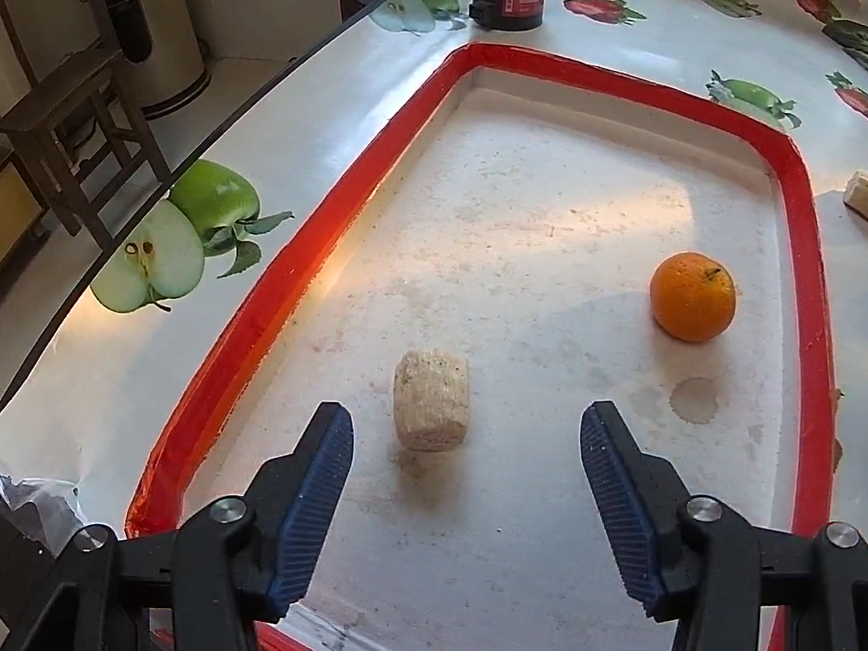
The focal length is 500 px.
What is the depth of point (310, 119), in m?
0.259
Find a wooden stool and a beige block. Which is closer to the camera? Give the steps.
Wooden stool: at (64, 96), depth ≈ 92.4 cm
Beige block: at (432, 401), depth ≈ 14.8 cm
Depths: 14.8 < 92.4
Closer to the camera: beige block
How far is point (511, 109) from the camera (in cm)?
27.9
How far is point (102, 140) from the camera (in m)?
1.492
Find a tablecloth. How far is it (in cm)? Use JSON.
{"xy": [693, 21], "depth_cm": 39.3}
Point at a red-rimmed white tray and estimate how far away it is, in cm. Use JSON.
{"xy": [806, 239], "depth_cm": 19.9}
